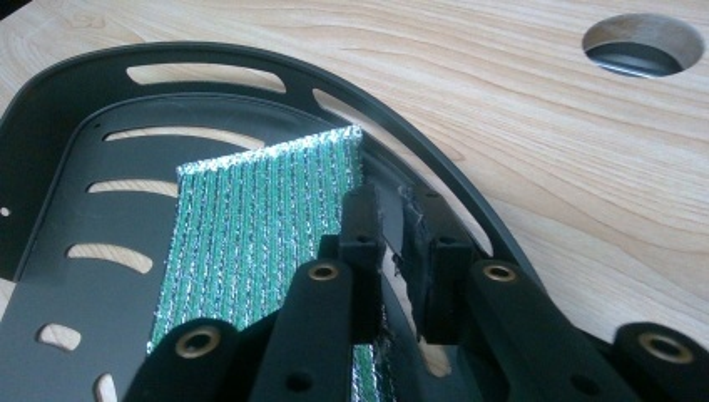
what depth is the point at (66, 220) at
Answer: The point at (66, 220) sits about 0.20 metres away.
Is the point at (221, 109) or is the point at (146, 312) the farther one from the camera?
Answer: I think the point at (221, 109).
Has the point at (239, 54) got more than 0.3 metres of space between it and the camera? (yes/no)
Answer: no
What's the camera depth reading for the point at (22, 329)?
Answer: It's about 0.17 metres away.
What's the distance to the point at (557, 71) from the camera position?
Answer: It's 0.18 metres away.
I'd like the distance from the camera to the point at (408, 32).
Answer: I'd estimate 0.23 metres.
